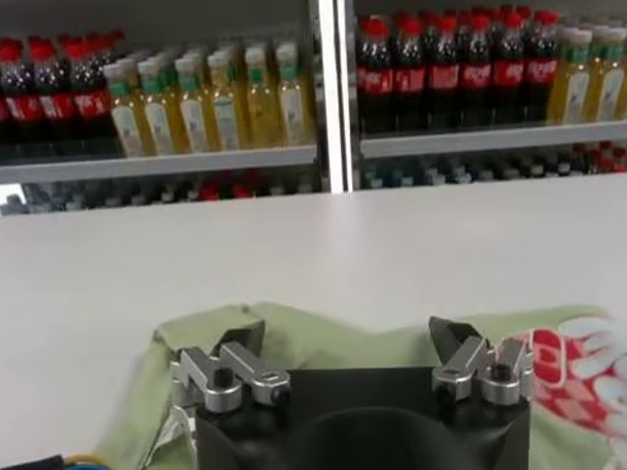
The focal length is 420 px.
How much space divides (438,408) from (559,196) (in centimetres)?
37.0

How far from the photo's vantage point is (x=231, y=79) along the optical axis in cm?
91.8

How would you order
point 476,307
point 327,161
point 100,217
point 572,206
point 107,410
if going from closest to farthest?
point 107,410
point 476,307
point 572,206
point 100,217
point 327,161

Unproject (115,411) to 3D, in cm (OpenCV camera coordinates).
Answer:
(-10.6, 9.5, 23.2)

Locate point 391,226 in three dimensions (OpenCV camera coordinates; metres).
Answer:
(0.075, -0.008, 0.401)

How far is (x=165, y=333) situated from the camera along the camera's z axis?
27.5 centimetres

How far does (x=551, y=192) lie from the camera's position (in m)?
0.442

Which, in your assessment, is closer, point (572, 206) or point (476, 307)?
point (476, 307)

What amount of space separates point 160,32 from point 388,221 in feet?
3.481

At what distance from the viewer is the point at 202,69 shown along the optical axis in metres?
0.924

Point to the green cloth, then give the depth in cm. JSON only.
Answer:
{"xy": [309, 336], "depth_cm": 27.0}

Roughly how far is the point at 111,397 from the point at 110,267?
0.162 metres

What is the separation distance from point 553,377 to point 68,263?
389 millimetres

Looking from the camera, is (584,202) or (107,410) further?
(584,202)

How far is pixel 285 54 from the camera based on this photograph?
0.886 m

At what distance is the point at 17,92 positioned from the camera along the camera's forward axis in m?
0.913

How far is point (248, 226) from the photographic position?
16.81 inches

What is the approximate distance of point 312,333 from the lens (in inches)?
10.72
